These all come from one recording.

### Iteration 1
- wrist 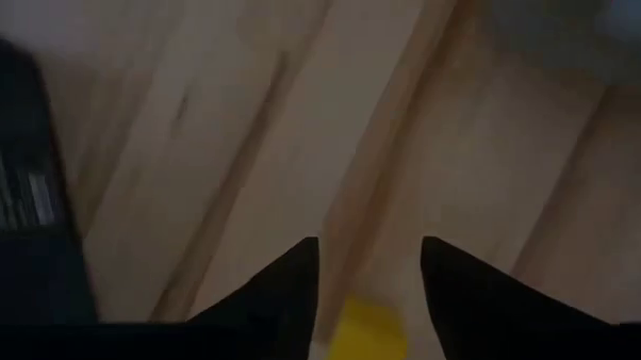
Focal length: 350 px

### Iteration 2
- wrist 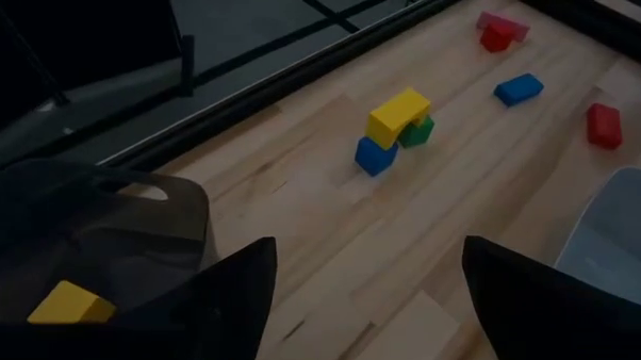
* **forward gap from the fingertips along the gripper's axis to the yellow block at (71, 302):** 8.8 centimetres
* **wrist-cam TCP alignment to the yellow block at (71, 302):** left 18.6 centimetres, down 8.7 centimetres

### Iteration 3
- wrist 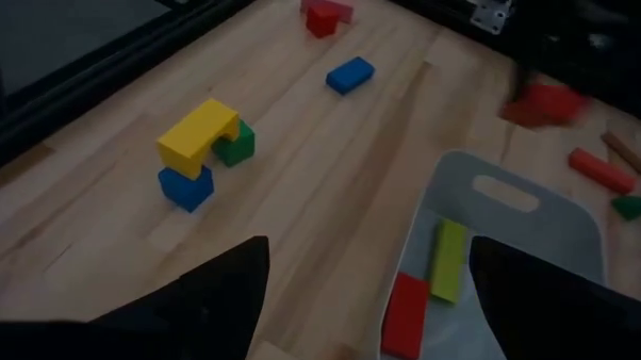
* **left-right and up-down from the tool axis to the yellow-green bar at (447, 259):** right 8.1 centimetres, down 9.8 centimetres

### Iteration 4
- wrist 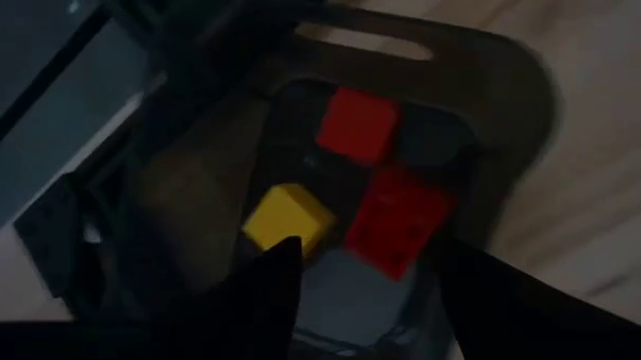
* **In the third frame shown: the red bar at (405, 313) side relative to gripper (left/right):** right
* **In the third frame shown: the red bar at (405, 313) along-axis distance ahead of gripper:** 11.7 centimetres
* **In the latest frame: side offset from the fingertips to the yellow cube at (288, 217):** left 3.5 centimetres
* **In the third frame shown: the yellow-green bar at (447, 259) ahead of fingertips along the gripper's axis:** 16.3 centimetres
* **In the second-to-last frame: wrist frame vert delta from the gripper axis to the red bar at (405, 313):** down 11.7 centimetres
